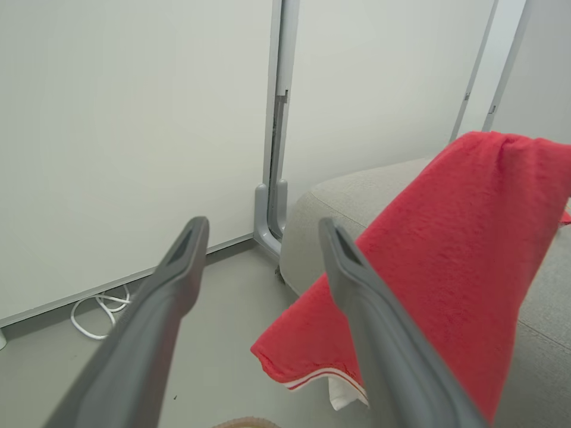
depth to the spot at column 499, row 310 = 17 cm.
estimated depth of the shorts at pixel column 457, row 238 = 18 cm.
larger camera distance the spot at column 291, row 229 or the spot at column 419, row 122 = The spot at column 419, row 122.
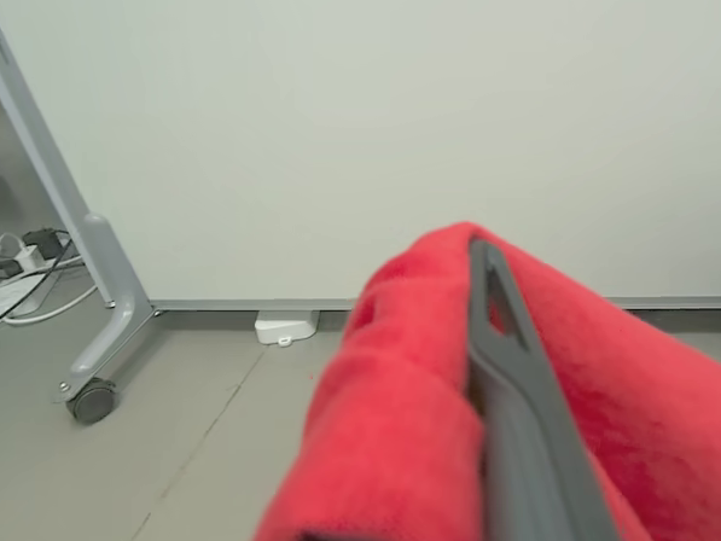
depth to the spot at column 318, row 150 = 76 cm.
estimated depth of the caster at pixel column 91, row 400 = 93 cm.
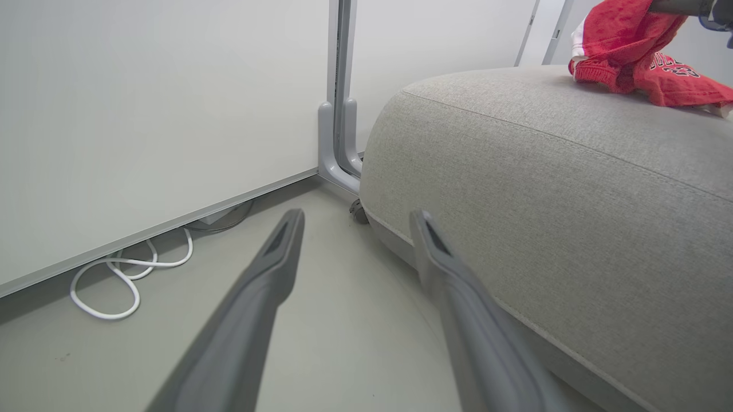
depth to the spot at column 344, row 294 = 50 cm.
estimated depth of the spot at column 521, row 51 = 132 cm.
